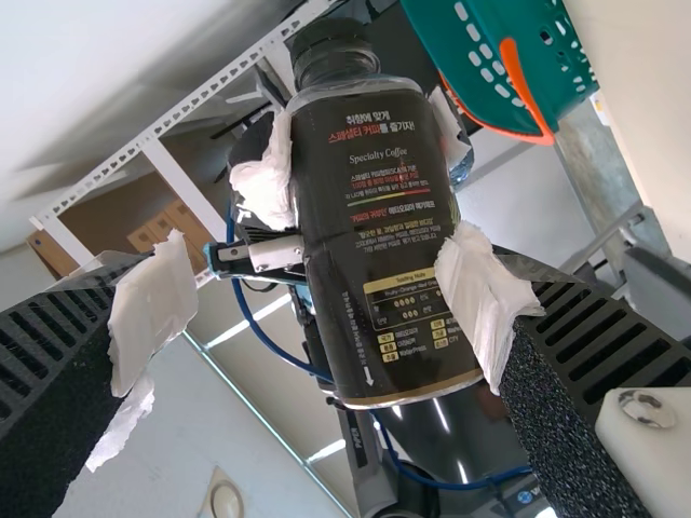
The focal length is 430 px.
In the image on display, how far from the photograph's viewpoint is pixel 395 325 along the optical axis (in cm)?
14.4

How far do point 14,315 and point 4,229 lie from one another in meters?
1.843

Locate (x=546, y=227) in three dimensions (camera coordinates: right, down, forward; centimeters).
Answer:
(128.0, -20.0, 269.4)

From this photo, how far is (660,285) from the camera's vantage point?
1.293 m

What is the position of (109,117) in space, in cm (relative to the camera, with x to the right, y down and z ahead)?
(-62.3, -37.2, 110.5)

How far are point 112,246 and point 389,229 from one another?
1220 mm

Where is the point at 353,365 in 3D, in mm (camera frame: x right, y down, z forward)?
(3, 38, 149)

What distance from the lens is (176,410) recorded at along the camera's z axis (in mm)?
2259

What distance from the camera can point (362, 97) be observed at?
0.157 metres

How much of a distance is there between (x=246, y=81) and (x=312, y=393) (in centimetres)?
229.7

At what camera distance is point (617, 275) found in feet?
7.959

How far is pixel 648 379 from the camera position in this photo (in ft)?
0.223

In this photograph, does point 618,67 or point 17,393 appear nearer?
point 17,393

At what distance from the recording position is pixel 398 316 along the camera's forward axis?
14.5 centimetres

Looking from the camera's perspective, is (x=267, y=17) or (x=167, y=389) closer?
(x=267, y=17)

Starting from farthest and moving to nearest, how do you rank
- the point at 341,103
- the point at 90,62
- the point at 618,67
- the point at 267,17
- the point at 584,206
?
the point at 584,206, the point at 267,17, the point at 90,62, the point at 618,67, the point at 341,103

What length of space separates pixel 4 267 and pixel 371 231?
7.103 ft

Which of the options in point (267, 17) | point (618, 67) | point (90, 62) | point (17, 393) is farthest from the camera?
point (267, 17)

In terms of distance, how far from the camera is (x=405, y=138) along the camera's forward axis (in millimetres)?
156

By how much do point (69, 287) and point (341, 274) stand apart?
84 millimetres

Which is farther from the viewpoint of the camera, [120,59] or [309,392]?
[309,392]

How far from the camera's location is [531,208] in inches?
104.38

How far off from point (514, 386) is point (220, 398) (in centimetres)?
281.5
